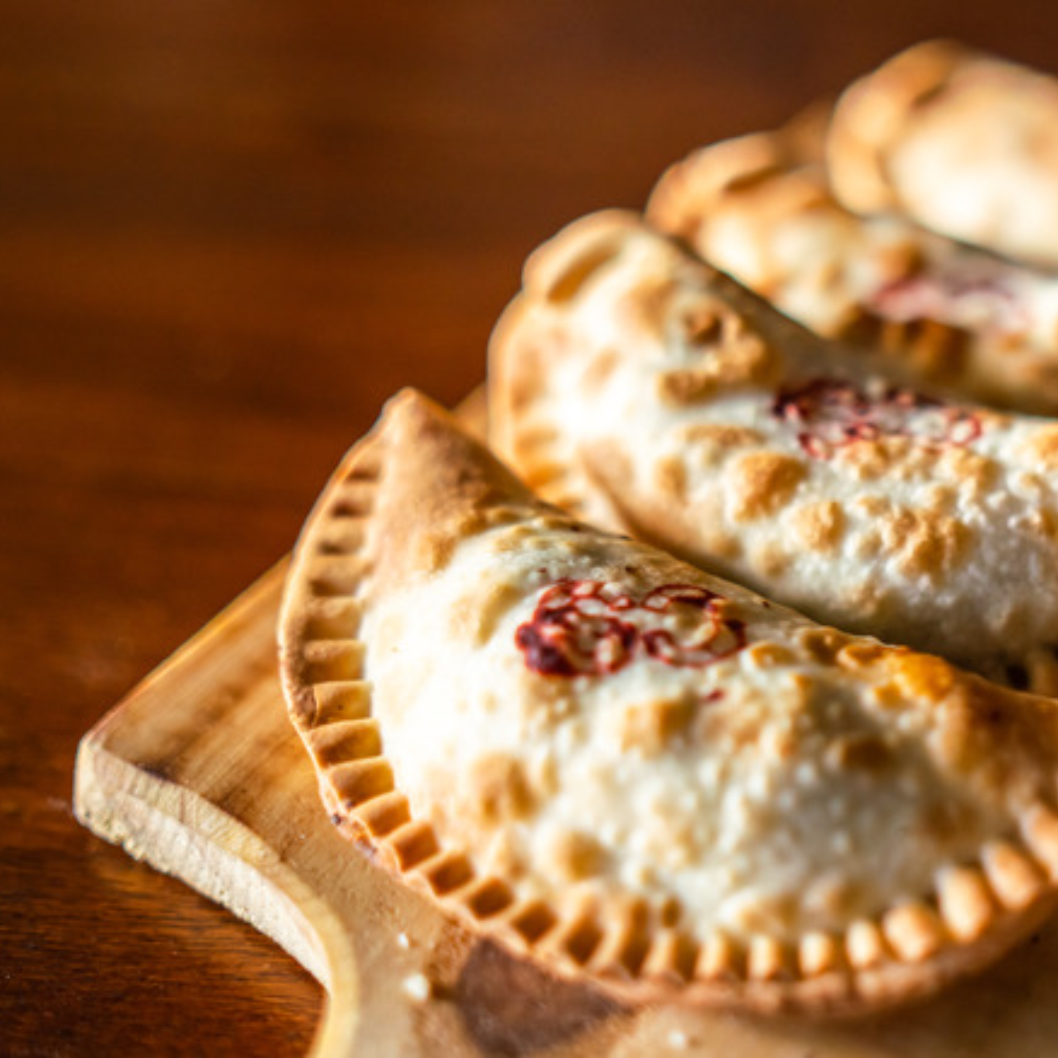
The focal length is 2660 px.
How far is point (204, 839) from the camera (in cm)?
41.0
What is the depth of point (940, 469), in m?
0.430
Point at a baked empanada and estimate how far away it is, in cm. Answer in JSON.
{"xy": [665, 750], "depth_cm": 37.7}
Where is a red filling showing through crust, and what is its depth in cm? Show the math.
Pixel: (626, 629)
Opposite edges: (515, 631), (742, 624)
Apparent size = sqrt((742 - 515)^2 + (631 - 624)^2) = 227 px
Physical size: about 3.4 cm
Distance from the camera = focal length * physical size / apparent size = 2660 * 3.4 / 227 = 39.8 cm
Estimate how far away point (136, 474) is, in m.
0.512
